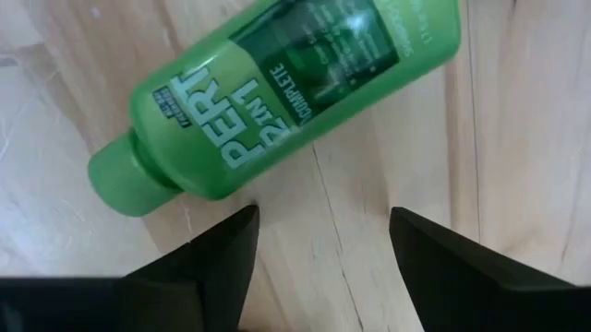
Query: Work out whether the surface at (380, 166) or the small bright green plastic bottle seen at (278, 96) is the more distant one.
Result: the surface at (380, 166)
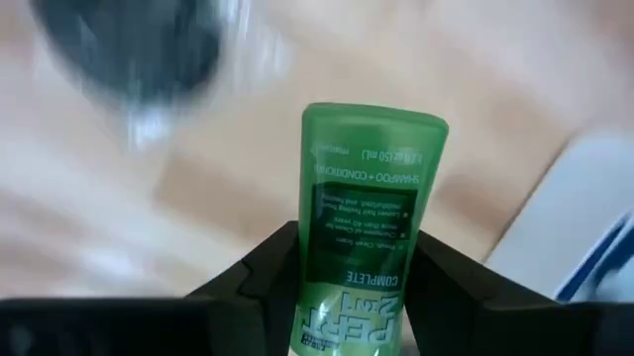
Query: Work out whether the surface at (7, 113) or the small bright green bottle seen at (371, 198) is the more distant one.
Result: the surface at (7, 113)
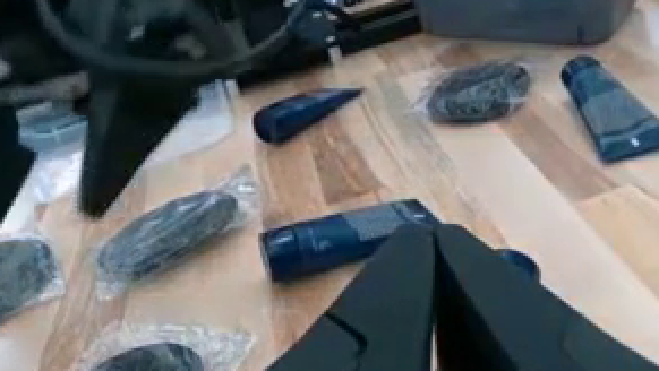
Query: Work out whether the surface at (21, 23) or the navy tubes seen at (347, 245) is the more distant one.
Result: the navy tubes seen at (347, 245)
